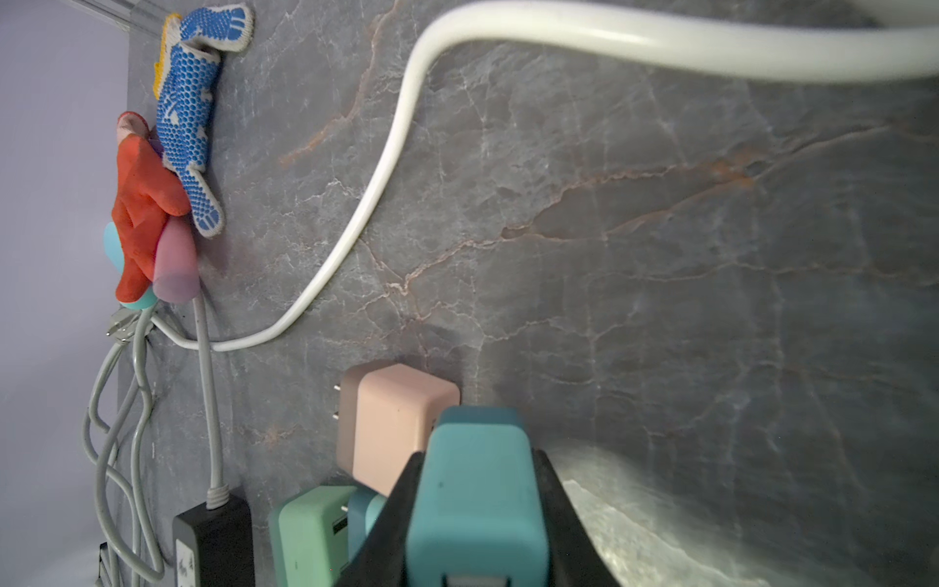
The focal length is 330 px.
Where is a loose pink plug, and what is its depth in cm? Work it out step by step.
Pixel: (401, 422)
Edge pixels: (344, 469), (415, 369)
Apparent size = √((415 - 344)² + (469 - 369)²) = 123 px
True size ≈ 4.8 cm
Distance from the camera = focal length · true size / apparent size = 330 · 4.8 / 123 = 12.9 cm
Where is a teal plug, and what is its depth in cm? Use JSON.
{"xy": [477, 512], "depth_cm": 6.0}
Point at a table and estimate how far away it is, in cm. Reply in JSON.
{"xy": [660, 255], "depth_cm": 9.7}
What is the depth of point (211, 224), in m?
0.257
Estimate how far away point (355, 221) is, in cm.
16.2
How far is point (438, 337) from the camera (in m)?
0.143
